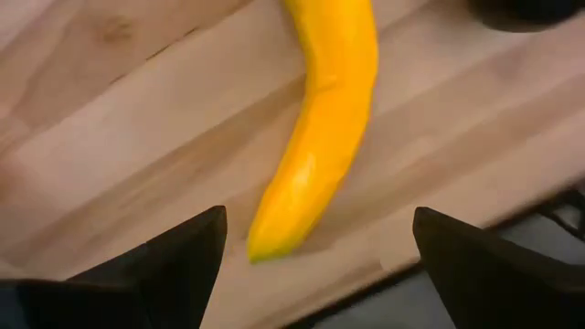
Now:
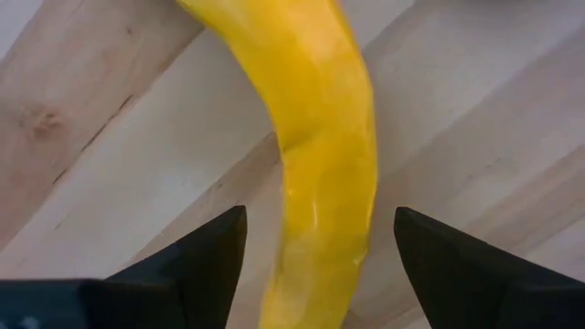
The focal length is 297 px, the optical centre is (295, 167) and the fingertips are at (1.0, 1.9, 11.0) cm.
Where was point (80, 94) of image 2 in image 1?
[155, 16]
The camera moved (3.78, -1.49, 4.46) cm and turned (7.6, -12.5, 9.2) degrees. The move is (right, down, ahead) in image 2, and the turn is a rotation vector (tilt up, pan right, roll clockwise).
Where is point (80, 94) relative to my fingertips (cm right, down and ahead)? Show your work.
Match in image 1: (155, 16)
Lens distortion: small
Corrected for the turn = (155, 16) rotated by (-7.6, 12.5, -9.2) degrees = (216, 88)
Shift in x = 216 - 80 = 136 px
Pixels from centre = 216 - 295 = -79 px
Depth = (focal length * move right - pixels from centre * move ahead) / shift = (297 * 3.78 - (-79) * 4.46) / 136 = (1122.66 - (-352.34)) / 136 = 1475 / 136 = 10.8 cm
Right of the camera = (x - centre x) * depth / focal length = (80 - 295) * 10.8 / 297 = -7.8 cm
Down from the camera = (y - centre y) * depth / focal length = (94 - 167) * 10.8 / 297 = -2.7 cm
Offset = (right, down, depth) - fingertips = (-7.8, -2.7, 10.8) - (1.0, 1.9, 11.0) = (-8.8, -4.6, -0.2) cm
Between the fingers? no
